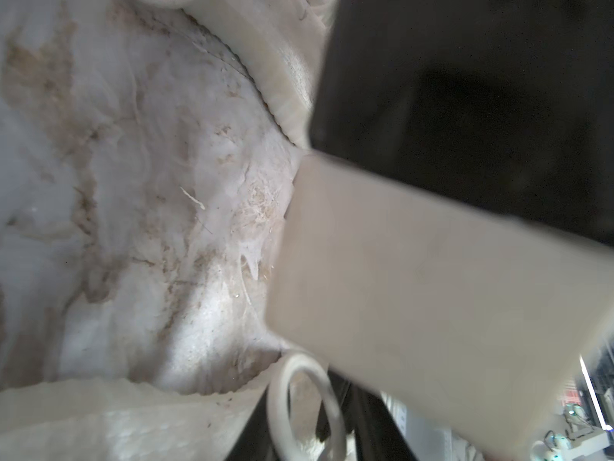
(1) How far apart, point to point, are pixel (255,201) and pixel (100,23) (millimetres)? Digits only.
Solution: 116
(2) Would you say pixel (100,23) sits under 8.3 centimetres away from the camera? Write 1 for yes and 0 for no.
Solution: 0
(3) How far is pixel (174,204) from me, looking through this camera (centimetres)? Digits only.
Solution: 14.8
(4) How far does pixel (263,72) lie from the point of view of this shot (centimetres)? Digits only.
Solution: 21.0
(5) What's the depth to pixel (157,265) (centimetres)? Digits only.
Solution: 13.5
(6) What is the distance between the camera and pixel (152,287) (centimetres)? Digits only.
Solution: 13.2
